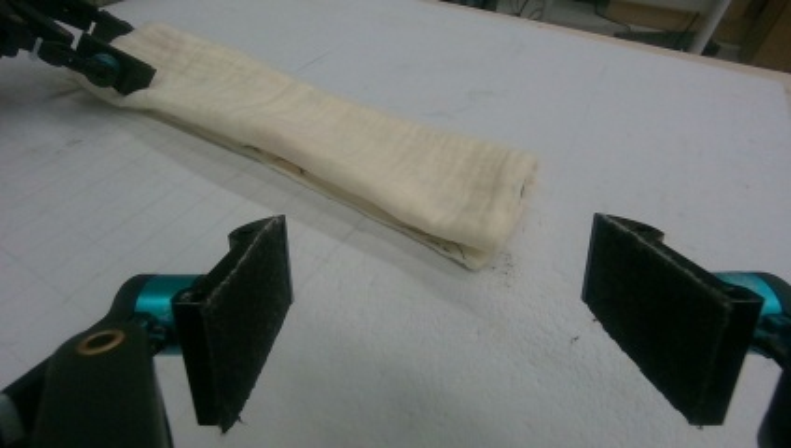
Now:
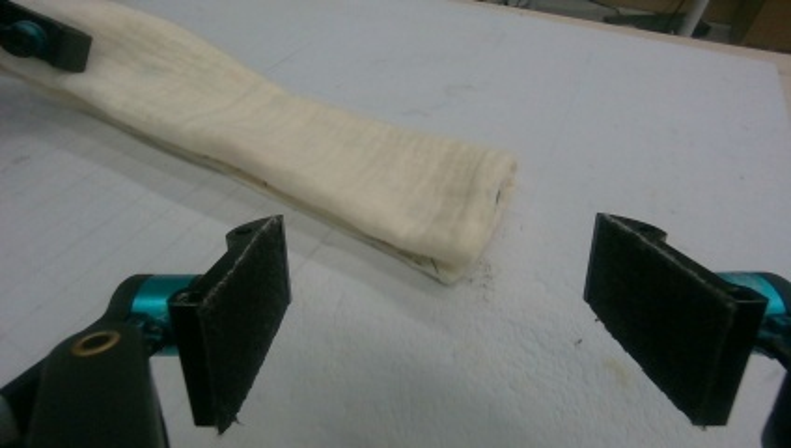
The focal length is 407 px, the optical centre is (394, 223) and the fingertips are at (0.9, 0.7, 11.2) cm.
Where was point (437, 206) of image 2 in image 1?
[465, 198]
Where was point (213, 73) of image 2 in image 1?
[254, 78]
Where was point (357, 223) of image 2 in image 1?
[391, 210]
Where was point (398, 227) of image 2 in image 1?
[429, 215]
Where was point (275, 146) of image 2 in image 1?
[314, 138]
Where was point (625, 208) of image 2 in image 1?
[637, 209]
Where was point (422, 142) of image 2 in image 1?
[449, 141]
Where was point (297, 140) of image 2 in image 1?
[334, 134]
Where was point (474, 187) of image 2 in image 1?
[500, 182]
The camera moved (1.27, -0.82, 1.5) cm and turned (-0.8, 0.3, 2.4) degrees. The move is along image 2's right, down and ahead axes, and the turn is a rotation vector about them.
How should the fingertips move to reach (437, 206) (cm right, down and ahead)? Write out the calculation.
In image 1: (465, 198)
Lens distortion: small
Without the rotation = (465, 198) rotated by (0.8, -0.3, -2.4) degrees = (462, 189)
Shift in x = 462 - 437 = 25 px
Pixels from centre = 462 - 394 = 68 px
Depth = (focal length * move right - pixels from centre * move ahead) / shift = (407 * 1.27 - 68 * 1.5) / 25 = (516.89 - 102) / 25 = 414.89 / 25 = 16.6 cm
Right of the camera = (x - centre x) * depth / focal length = (437 - 394) * 16.6 / 407 = 1.8 cm
Down from the camera = (y - centre y) * depth / focal length = (206 - 223) * 16.6 / 407 = -0.7 cm
Offset = (right, down, depth) - fingertips = (1.8, -0.7, 16.6) - (0.9, 0.7, 11.2) = (0.9, -1.4, 5.4) cm
Between the fingers? no
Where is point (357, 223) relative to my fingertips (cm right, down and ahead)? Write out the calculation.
In image 1: (391, 210)
Lens distortion: small
Without the rotation = (391, 210) rotated by (0.8, -0.3, -2.4) degrees = (388, 204)
Shift in x = 388 - 357 = 31 px
Pixels from centre = 388 - 394 = -6 px
Depth = (focal length * move right - pixels from centre * move ahead) / shift = (407 * 1.27 - (-6) * 1.5) / 31 = (516.89 - (-9)) / 31 = 525.89 / 31 = 17.0 cm
Right of the camera = (x - centre x) * depth / focal length = (357 - 394) * 17.0 / 407 = -1.5 cm
Down from the camera = (y - centre y) * depth / focal length = (223 - 223) * 17.0 / 407 = 0.0 cm
Offset = (right, down, depth) - fingertips = (-1.5, 0.0, 17.0) - (0.9, 0.7, 11.2) = (-2.4, -0.7, 5.8) cm
Between the fingers? no
